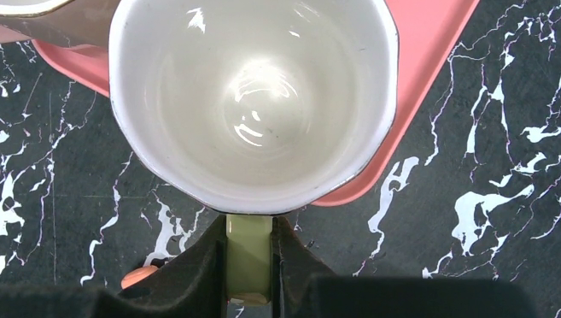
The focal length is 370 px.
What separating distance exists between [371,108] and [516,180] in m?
0.169

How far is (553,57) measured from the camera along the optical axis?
22.4 centimetres

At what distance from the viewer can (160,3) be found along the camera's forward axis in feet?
0.354

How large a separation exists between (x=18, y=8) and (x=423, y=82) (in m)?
0.189

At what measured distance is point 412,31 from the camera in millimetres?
217

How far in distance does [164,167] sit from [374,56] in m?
0.068

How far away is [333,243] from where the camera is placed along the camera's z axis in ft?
0.746

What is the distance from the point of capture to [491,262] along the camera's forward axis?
9.05 inches

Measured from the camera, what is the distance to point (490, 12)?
0.222 metres

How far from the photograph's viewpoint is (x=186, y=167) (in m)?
0.110

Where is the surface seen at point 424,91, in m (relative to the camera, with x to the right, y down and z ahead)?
(0.080, -0.037, 0.209)

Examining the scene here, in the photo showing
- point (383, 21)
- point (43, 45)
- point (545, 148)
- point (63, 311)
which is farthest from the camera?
point (545, 148)

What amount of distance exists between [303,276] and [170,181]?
0.049 meters

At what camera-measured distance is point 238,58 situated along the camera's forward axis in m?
0.123

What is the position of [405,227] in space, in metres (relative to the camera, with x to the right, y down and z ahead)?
(0.077, 0.042, 0.228)

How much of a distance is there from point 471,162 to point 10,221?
0.287m

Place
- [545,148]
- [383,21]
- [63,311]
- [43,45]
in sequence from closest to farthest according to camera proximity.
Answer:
[63,311], [383,21], [43,45], [545,148]

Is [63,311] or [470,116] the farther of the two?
[470,116]

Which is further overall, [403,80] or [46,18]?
[403,80]

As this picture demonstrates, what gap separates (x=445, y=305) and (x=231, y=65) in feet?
0.346

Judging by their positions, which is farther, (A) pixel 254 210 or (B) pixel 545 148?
(B) pixel 545 148

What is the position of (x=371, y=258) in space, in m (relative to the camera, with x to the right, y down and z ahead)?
(0.057, 0.062, 0.229)

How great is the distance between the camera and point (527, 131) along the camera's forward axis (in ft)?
0.741
